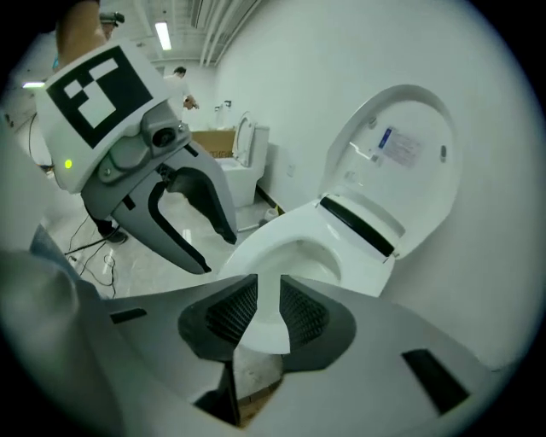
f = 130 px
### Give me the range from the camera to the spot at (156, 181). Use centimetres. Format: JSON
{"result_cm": 8.1}

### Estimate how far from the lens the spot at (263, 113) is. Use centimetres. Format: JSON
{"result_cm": 110.7}

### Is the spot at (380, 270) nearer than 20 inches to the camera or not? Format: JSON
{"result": true}

